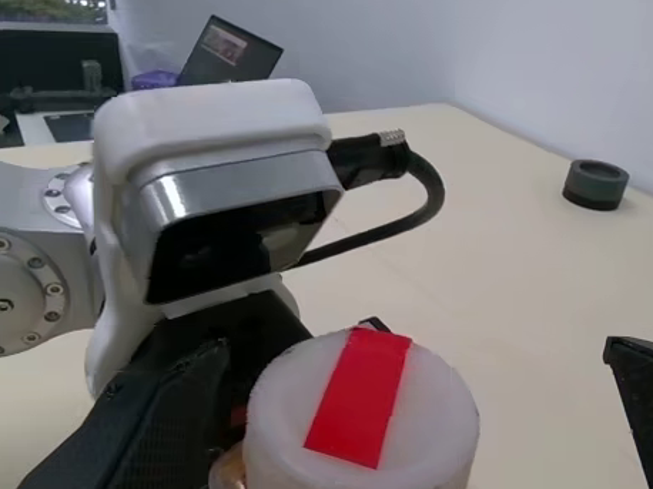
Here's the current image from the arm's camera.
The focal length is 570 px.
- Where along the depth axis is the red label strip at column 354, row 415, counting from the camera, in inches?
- 3.5 inches
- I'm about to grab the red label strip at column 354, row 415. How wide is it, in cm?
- 1.1 centimeters
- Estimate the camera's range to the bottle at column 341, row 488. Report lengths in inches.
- 3.1 inches
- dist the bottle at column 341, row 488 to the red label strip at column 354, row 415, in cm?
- 1.3 centimeters
